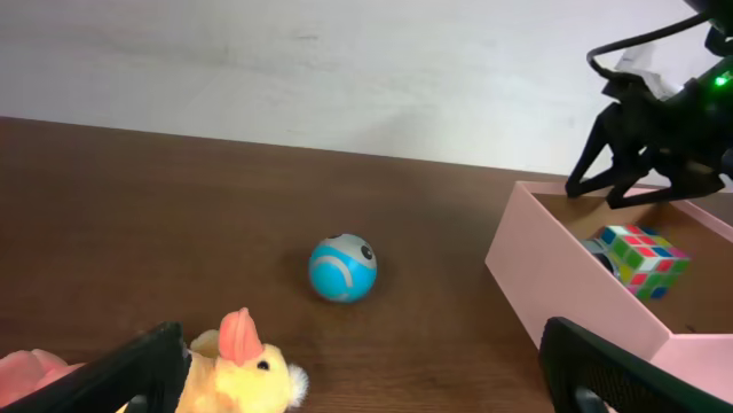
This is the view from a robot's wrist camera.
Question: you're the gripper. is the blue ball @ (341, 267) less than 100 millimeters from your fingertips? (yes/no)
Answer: No

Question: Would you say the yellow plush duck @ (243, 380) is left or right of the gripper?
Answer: left

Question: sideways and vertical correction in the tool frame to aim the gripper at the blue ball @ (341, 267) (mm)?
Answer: left by 21; down by 102

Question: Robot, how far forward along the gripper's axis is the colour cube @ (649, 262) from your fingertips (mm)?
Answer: 230

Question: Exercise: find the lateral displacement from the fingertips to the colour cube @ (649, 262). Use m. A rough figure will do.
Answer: right by 0.28

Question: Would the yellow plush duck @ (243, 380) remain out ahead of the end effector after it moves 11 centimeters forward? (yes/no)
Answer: No

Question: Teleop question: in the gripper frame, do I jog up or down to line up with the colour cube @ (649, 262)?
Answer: down

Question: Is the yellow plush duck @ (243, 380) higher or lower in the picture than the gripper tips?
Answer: Lower

